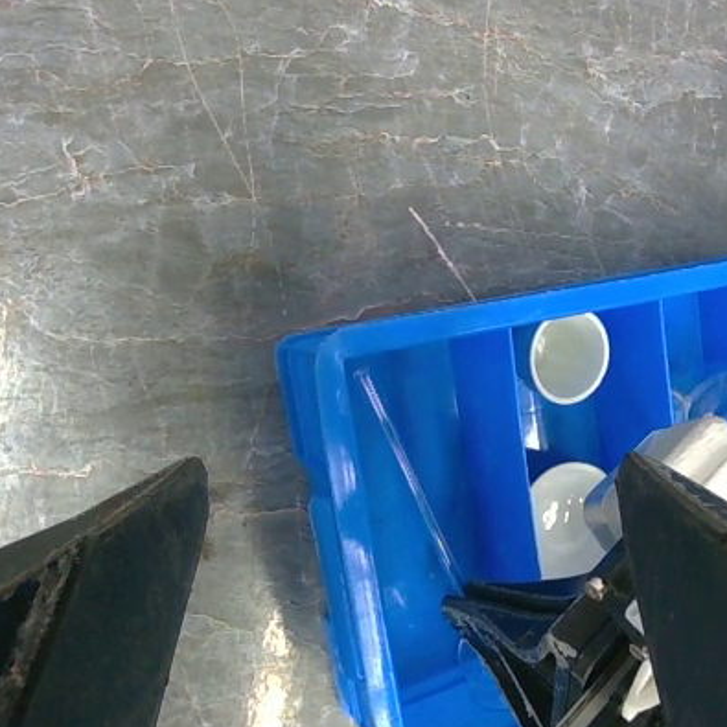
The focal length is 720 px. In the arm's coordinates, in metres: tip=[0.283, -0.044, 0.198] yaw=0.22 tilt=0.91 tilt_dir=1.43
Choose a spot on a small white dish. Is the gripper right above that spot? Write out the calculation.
Small white dish: at (569, 549)
Spot straight below the gripper: (240, 404)
Offset right in the picture ≈ 0.163 m
Offset up in the picture ≈ -0.079 m
Picture right, in the arm's axes = (cos(yaw), sin(yaw)) = (cos(0.22), sin(0.22)) = (0.976, 0.218)
Picture up, in the arm's axes = (-sin(yaw), cos(yaw)) = (-0.218, 0.976)
Move = offset right * picture right + offset up * picture up = 0.163 * (0.976, 0.218) + (-0.079) * (-0.218, 0.976) = (0.176, -0.042) m
Goal = tip + move = (0.283, -0.044) + (0.176, -0.042) = (0.459, -0.086) m
Length of the move = sqrt(0.176^2 + (-0.042)^2) = 0.181 m
Lined up (within 0.02 m)? 0.181 >= 0.02, so no
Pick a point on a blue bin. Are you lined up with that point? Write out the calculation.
Blue bin: at (418, 692)
Spot straight below the gripper: (240, 404)
Offset right in the picture ≈ 0.082 m
Offset up in the picture ≈ -0.144 m
Picture right, in the arm's axes = (cos(yaw), sin(yaw)) = (cos(0.22), sin(0.22)) = (0.976, 0.218)
Picture up, in the arm's axes = (-sin(yaw), cos(yaw)) = (-0.218, 0.976)
Move = offset right * picture right + offset up * picture up = 0.082 * (0.976, 0.218) + (-0.144) * (-0.218, 0.976) = (0.111, -0.123) m
Goal = tip + move = (0.283, -0.044) + (0.111, -0.123) = (0.394, -0.167) m
Length of the move = sqrt(0.111^2 + (-0.123)^2) = 0.166 m
Lined up (within 0.02 m)? 0.166 >= 0.02, so no
